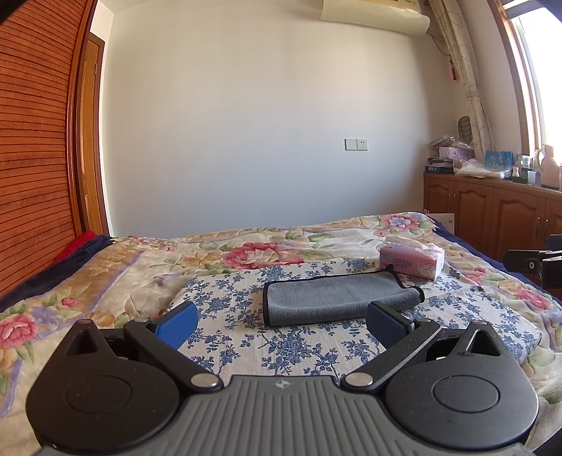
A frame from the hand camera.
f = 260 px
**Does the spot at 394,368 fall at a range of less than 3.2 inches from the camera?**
Yes

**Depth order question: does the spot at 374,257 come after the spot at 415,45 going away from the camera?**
No

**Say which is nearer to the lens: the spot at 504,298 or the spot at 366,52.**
The spot at 504,298

